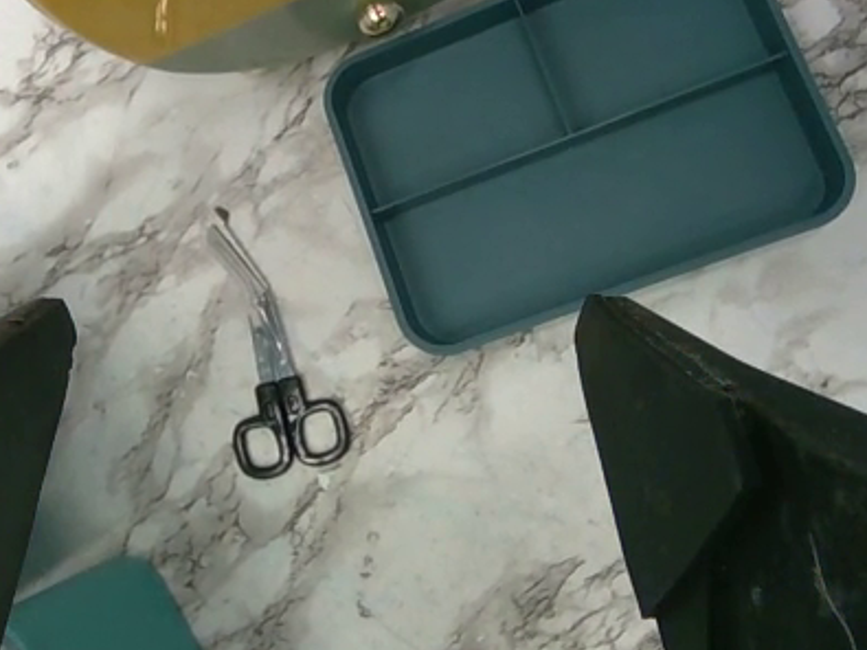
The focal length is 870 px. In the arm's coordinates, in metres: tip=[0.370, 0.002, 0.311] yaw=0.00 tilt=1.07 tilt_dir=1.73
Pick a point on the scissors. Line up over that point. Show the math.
Scissors: at (286, 422)
Spot straight below the gripper: (496, 340)
Gap right in the picture ≈ -0.113 m
Gap up in the picture ≈ -0.040 m
Picture right, in the arm's axes = (cos(yaw), sin(yaw)) = (cos(0.00), sin(0.00)) = (1.000, 0.000)
Picture up, in the arm's axes = (-sin(yaw), cos(yaw)) = (0.000, 1.000)
Move = gap right · picture right + gap up · picture up = -0.113 · (1.000, 0.000) + (-0.040) · (0.000, 1.000) = (-0.113, -0.040) m
Target = tip + move = (0.370, 0.002) + (-0.113, -0.040) = (0.257, -0.038) m
Distance to move = √((-0.113)² + (-0.040)²) = 0.120 m
Lined up to begin with (within 0.02 m)? 0.120 ≥ 0.02, so no
